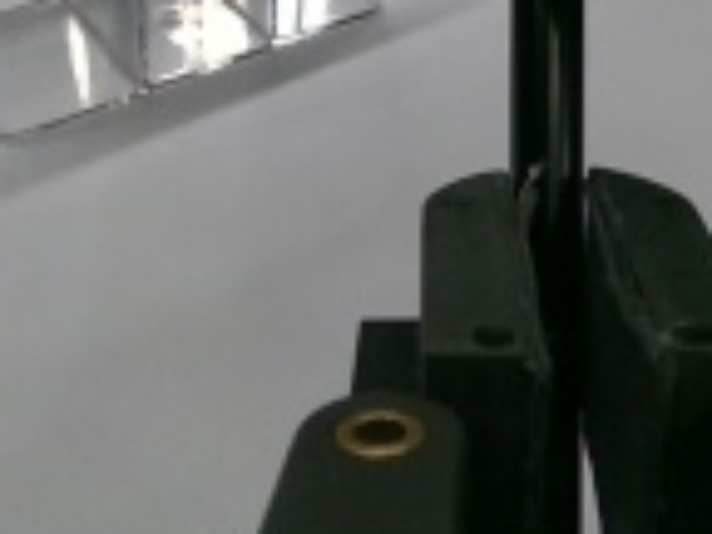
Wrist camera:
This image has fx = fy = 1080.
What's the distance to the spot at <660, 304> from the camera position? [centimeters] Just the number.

7.7

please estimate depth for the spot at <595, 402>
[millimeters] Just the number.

87

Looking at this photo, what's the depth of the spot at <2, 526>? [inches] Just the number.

8.5

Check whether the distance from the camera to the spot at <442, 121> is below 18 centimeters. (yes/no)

No.

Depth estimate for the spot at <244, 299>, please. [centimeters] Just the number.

25.7

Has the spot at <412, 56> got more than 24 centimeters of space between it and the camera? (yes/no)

Yes.

